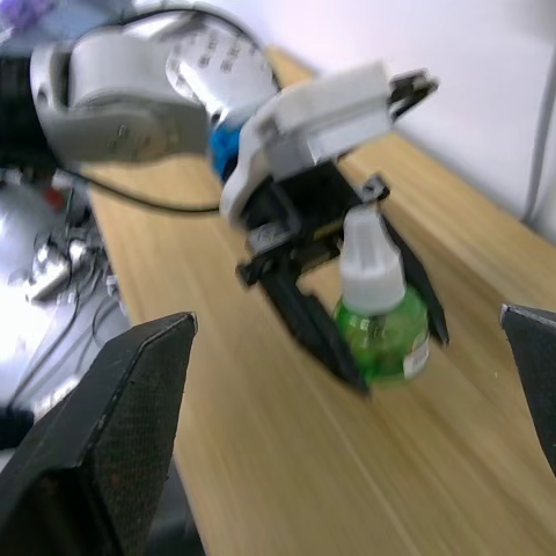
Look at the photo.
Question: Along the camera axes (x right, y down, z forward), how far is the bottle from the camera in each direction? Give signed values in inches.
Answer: (1.1, 0.6, 7.6)

